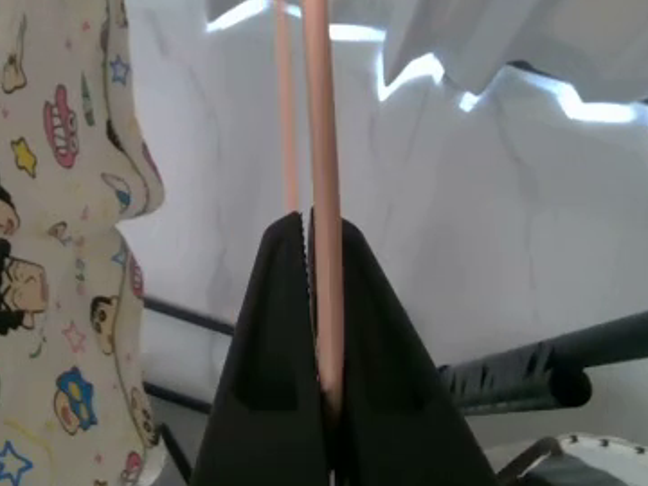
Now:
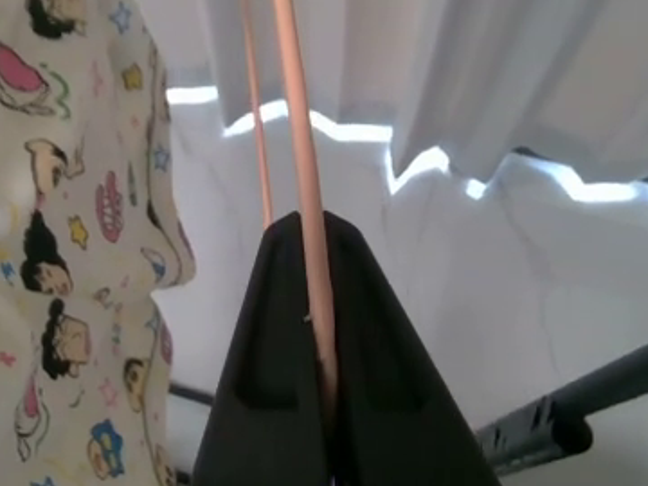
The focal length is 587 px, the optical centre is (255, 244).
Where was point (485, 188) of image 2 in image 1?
[477, 100]
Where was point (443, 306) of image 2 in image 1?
[426, 226]
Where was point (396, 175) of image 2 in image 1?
[387, 82]
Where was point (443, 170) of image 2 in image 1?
[436, 79]
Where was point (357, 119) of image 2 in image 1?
[350, 19]
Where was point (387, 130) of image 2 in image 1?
[381, 34]
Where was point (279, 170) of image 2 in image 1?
[263, 74]
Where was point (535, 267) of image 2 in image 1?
[523, 188]
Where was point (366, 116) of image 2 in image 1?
[360, 15]
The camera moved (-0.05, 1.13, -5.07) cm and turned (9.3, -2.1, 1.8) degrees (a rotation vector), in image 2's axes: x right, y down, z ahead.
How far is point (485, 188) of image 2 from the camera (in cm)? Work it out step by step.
Same point in image 1: (477, 100)
Lens distortion: small
With the camera's turn undone = (477, 100) rotated by (-9.3, 2.1, -1.8) degrees = (492, 190)
Shift in x = 492 − 485 = 7 px, too small to triangulate
Depth by eye ≈ 121.9 cm
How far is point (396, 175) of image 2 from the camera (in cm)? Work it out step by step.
Same point in image 1: (387, 82)
Lens distortion: small
With the camera's turn undone = (387, 82) rotated by (-9.3, 2.1, -1.8) degrees = (402, 176)
Shift in x = 402 − 396 = 6 px, too small to triangulate
Depth by eye ≈ 124.9 cm
